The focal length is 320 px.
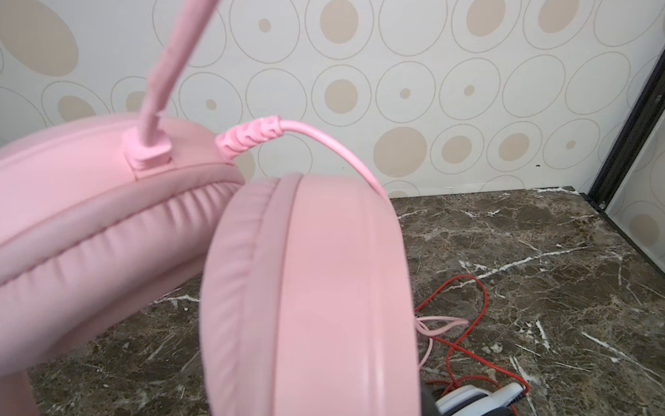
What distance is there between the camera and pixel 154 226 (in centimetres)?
9.9

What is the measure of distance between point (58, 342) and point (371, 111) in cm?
53.1

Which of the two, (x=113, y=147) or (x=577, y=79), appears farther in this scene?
(x=577, y=79)

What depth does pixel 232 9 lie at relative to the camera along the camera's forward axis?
1.513ft

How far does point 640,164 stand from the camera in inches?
23.36

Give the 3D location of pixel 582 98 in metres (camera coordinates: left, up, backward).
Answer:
(-0.450, 0.184, -0.558)

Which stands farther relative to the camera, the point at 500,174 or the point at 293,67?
the point at 500,174

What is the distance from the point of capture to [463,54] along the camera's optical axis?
510 mm

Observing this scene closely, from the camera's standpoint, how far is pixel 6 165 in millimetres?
86

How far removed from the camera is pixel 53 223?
8.6 cm

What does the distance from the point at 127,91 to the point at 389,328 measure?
619 mm

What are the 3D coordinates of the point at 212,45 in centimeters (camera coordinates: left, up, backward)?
(18.5, 23.6, -49.2)

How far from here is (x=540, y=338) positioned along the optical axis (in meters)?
0.440

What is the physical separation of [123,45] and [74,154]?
1.691 ft

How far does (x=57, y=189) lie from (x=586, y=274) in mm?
645

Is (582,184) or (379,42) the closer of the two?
(379,42)

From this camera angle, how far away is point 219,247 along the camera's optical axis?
76mm
